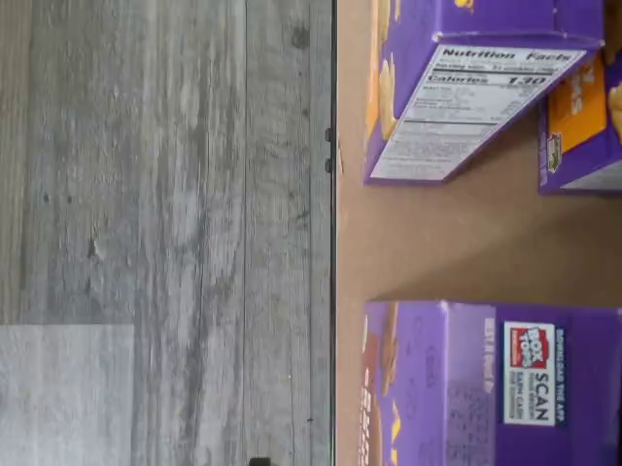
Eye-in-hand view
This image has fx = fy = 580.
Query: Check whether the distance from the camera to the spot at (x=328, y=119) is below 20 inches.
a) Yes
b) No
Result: a) Yes
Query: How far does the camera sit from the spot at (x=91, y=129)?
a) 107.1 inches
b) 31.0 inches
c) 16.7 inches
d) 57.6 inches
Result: c) 16.7 inches
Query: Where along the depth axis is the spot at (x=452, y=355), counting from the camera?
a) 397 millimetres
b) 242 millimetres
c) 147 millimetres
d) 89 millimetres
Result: c) 147 millimetres
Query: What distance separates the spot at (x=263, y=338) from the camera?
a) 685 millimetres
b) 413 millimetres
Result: b) 413 millimetres
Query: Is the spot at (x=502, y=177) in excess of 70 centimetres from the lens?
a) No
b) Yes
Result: a) No
